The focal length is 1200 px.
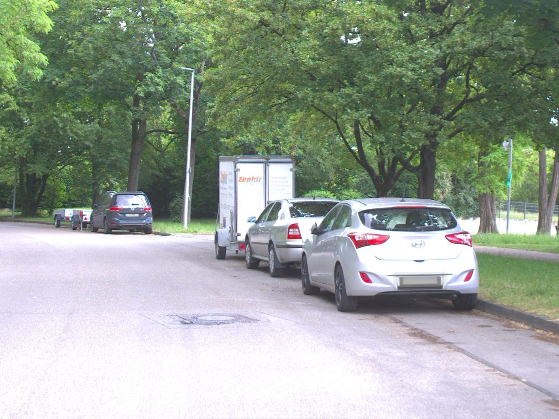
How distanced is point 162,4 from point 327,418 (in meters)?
37.2

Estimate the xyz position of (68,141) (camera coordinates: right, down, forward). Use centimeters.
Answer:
(-1196, -384, 6780)

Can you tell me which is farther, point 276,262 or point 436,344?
point 276,262

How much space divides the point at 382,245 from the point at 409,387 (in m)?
5.42

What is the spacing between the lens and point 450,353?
11.8m

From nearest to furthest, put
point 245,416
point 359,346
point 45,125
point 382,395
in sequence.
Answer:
point 245,416 < point 382,395 < point 359,346 < point 45,125

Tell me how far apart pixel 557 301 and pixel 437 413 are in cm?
666

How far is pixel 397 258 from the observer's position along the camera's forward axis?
14.9 m

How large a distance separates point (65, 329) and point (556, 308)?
18.9 ft

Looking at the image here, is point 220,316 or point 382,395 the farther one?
point 220,316

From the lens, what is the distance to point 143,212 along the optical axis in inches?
1772

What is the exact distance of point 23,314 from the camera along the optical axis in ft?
48.9

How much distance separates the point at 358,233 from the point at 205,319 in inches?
92.3

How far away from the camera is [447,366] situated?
1094 centimetres

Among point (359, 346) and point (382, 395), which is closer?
point (382, 395)

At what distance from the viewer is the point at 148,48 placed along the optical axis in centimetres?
5423

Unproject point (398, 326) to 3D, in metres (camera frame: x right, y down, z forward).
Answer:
(1.40, 1.37, 14.10)

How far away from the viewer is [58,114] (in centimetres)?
6287

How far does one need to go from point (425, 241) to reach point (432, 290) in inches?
24.2

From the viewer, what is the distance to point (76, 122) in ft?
223

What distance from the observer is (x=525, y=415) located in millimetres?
8508

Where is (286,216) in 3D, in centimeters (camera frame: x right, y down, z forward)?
(13, 13, 2235)

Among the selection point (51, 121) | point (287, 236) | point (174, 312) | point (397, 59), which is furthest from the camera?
point (51, 121)
